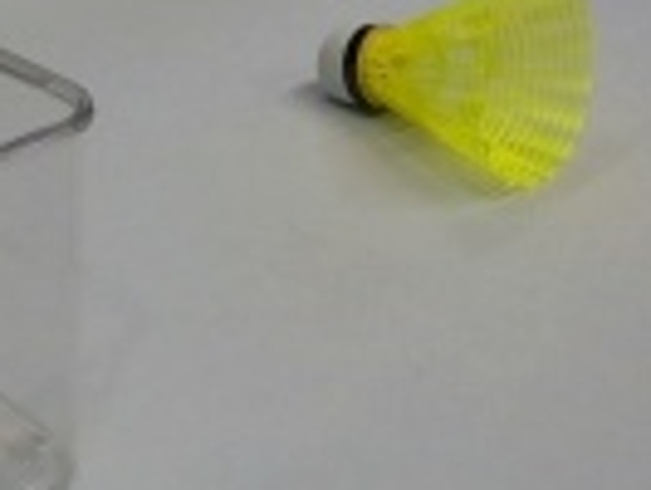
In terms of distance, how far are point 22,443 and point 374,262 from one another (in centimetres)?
12.3

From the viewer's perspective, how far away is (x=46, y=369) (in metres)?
0.173

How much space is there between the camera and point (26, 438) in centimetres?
17.7

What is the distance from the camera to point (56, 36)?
0.377 meters

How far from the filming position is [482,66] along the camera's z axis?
12.55 inches

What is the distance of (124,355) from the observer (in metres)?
0.231

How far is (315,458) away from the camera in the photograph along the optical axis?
0.214 m

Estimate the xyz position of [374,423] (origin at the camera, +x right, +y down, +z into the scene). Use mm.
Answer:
(9, 37, 225)

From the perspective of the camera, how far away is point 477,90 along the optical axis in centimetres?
31.9

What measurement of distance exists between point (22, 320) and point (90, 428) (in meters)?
0.054

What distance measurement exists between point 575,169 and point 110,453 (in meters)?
0.189

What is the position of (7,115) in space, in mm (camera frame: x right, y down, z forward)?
(-54, -22, 173)

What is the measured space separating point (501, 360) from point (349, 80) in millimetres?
128

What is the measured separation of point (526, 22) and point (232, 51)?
11.3 cm

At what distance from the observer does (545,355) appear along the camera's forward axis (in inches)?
10.08

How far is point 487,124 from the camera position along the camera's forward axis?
320 millimetres

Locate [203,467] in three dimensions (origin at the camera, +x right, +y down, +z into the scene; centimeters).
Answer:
(-2.4, 4.3, 20.7)

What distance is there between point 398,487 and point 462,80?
146mm
